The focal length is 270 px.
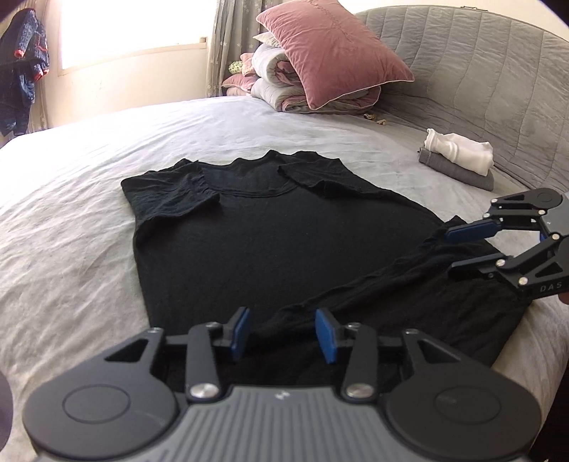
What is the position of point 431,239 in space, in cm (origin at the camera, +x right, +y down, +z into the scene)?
(17.1, -1.3, 27.0)

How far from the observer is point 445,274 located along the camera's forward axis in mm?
227

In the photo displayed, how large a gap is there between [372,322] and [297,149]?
1.427 ft

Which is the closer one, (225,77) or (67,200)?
(67,200)

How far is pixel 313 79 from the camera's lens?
0.771 m

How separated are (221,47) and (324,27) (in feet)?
5.148

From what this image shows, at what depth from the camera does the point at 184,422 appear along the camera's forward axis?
48 millimetres

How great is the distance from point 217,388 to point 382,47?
3.493ft

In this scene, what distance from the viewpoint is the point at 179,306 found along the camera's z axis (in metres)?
0.182

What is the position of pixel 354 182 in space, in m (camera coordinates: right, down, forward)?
(0.110, -0.104, 0.390)

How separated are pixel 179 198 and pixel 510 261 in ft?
1.140

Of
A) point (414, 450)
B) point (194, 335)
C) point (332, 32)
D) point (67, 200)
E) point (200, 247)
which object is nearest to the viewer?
point (414, 450)

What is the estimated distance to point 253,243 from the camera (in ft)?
0.824

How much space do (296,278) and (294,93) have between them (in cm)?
95.2

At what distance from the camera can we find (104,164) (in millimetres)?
427

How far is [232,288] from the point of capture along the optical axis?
20.2 cm

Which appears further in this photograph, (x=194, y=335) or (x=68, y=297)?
(x=68, y=297)

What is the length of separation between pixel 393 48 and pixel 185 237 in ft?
4.338

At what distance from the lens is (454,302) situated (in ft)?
0.649

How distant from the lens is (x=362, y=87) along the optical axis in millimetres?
773

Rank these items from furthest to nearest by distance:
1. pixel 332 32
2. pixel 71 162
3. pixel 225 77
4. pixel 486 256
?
1. pixel 225 77
2. pixel 332 32
3. pixel 71 162
4. pixel 486 256

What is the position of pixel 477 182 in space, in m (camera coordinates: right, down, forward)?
(0.454, -0.158, 0.480)

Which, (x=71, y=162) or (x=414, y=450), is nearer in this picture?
(x=414, y=450)
